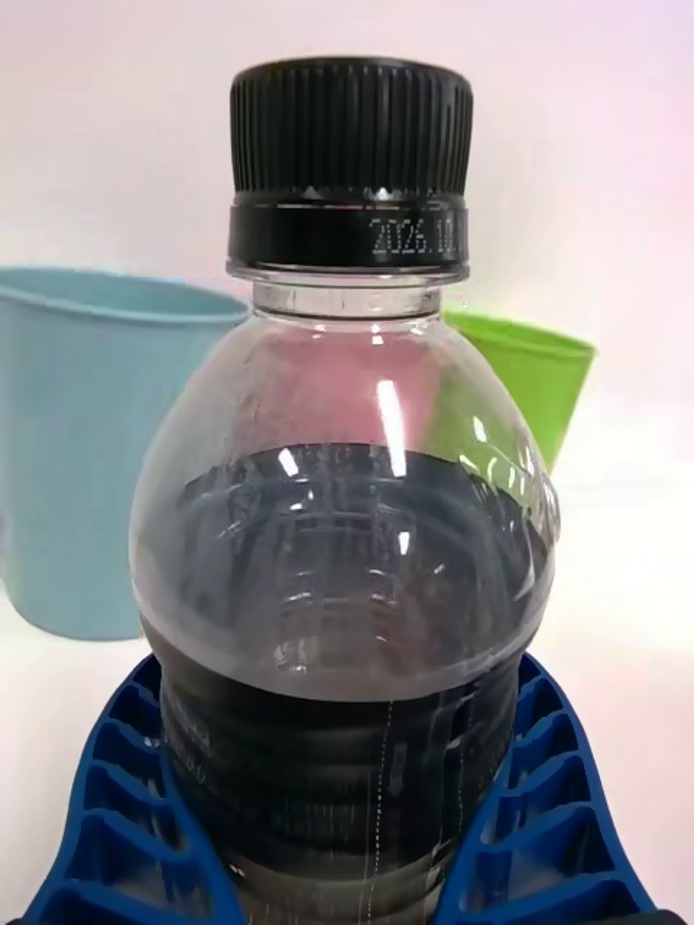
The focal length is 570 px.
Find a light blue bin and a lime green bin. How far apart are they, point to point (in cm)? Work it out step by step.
Light blue bin: pixel (83, 383), depth ≈ 31.7 cm
Lime green bin: pixel (545, 377), depth ≈ 46.6 cm
Difference across the image ≈ 31.3 cm
Depth difference = 46.6 − 31.7 = 14.9 cm
Total distance = √(difference across the image² + depth difference²) = √(31.3² + 14.9²) = 34.7 cm
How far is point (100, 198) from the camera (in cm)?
42.4
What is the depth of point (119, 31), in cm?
38.6
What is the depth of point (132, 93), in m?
0.403
